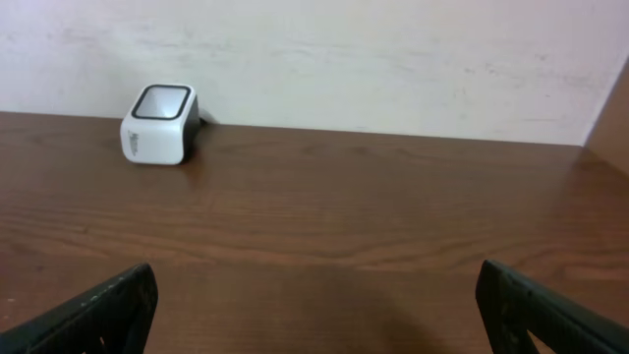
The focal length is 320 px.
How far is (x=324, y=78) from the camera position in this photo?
0.560 m

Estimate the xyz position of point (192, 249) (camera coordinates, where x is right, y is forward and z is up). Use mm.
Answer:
(-123, 328, -76)

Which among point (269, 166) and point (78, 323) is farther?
point (269, 166)

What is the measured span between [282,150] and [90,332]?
0.466 meters

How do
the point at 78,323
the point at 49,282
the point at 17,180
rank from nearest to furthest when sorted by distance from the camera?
the point at 78,323 < the point at 49,282 < the point at 17,180

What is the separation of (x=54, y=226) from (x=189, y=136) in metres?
0.205

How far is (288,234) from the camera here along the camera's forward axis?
356 mm

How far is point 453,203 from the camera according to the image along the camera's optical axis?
0.426 m

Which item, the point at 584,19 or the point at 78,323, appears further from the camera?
the point at 584,19

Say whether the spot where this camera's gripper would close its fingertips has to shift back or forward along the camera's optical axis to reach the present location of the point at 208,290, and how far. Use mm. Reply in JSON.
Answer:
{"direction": "forward", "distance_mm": 191}

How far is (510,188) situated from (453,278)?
232 mm

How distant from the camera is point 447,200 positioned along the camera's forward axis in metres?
0.432

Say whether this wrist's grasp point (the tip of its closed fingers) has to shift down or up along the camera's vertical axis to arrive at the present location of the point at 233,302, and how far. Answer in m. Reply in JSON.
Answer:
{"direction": "down", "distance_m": 0.076}

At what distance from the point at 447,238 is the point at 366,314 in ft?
0.489

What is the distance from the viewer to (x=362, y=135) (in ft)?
1.973

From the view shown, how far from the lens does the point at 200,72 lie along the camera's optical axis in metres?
0.558

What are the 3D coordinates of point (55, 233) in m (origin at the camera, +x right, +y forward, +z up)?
(-0.272, 0.336, -0.061)

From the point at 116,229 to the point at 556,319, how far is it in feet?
1.271

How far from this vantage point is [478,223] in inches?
15.42

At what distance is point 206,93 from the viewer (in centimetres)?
57.8

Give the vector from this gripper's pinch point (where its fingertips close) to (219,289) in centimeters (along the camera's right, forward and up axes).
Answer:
(-8.3, 19.3, -6.8)

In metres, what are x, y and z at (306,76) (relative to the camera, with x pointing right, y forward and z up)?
(-0.010, 0.558, 0.174)

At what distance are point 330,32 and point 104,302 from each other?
1.727 ft

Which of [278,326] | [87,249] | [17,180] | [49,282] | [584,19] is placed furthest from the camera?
[584,19]

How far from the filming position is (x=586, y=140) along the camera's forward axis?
614 millimetres

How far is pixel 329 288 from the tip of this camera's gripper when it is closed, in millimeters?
213

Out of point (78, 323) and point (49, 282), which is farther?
point (49, 282)
